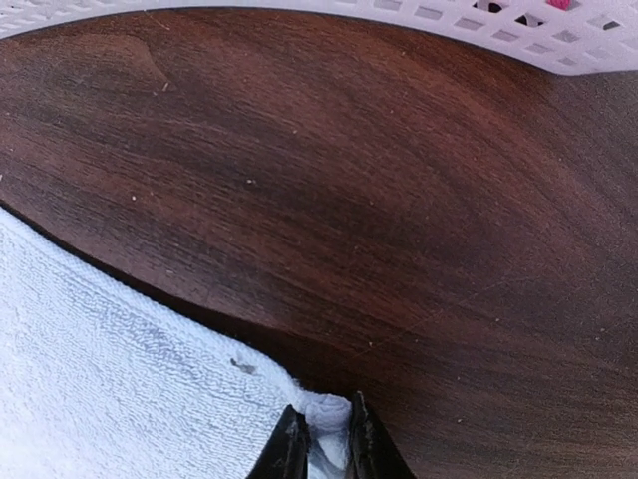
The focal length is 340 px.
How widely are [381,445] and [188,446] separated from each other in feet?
0.22

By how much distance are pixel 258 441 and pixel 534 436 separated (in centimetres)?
10.0

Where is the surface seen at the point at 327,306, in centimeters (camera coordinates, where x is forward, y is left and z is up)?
(9.3, -0.1, -1.9)

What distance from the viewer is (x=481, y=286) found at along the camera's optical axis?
0.303 ft

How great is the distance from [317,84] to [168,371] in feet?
0.32

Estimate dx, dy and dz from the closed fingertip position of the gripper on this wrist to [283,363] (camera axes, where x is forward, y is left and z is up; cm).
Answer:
(0.2, 1.3, 1.8)

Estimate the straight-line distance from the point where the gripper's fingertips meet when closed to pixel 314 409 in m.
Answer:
0.01

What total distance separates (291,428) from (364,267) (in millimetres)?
47

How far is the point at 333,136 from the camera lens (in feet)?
0.30

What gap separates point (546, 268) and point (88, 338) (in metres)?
0.15

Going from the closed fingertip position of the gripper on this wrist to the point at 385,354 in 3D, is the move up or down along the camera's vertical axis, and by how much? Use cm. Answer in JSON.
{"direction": "up", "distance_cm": 2.0}

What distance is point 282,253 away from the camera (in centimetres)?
9.3

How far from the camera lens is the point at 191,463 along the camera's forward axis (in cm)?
9.3

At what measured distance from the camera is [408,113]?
91 millimetres

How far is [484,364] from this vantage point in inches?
3.67

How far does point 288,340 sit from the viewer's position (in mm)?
94

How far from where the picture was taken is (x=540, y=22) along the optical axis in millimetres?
62

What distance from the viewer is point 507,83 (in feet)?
0.30

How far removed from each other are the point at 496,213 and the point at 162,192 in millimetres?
100

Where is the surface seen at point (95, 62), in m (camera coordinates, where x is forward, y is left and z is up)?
(0.093, 0.084, 0.064)

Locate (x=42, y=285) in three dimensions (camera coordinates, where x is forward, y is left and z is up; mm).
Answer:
(92, 102, -17)

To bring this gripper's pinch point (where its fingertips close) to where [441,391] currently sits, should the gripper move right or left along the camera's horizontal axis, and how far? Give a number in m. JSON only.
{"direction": "right", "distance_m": 0.035}
